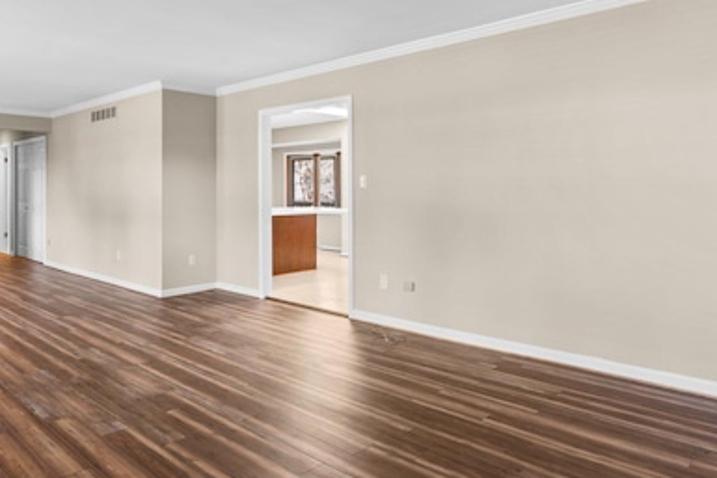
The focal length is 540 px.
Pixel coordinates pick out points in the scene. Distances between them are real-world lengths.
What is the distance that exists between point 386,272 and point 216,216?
259cm

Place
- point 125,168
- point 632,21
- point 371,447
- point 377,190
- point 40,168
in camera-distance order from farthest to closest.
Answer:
1. point 40,168
2. point 125,168
3. point 377,190
4. point 632,21
5. point 371,447

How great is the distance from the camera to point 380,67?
481 centimetres

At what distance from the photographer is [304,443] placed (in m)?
2.72

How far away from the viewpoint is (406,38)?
4.43 meters

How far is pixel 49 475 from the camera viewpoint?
89.8 inches

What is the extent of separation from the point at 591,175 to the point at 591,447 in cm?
180

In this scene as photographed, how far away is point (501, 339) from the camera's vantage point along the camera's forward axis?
433 cm

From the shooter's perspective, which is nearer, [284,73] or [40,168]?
[284,73]

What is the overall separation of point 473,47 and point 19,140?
327 inches

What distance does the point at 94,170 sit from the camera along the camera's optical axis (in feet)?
22.8

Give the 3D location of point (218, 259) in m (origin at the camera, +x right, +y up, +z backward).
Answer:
(-1.76, -0.24, -6.57)

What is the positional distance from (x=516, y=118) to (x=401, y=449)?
8.38ft

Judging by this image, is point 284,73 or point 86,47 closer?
point 86,47

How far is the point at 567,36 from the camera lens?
12.6 feet

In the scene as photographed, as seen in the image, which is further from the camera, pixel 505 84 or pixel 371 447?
pixel 505 84

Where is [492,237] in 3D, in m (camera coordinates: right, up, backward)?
(1.00, 0.04, -4.31)

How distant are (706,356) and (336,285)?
4.20 m

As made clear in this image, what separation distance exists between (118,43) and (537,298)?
153 inches

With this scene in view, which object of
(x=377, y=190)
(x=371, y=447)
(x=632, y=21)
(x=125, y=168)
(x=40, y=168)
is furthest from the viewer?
(x=40, y=168)

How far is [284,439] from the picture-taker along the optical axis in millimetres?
2747

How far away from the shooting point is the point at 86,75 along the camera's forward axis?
17.4ft

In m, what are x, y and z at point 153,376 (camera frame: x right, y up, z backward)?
(-1.37, -0.90, -3.51)
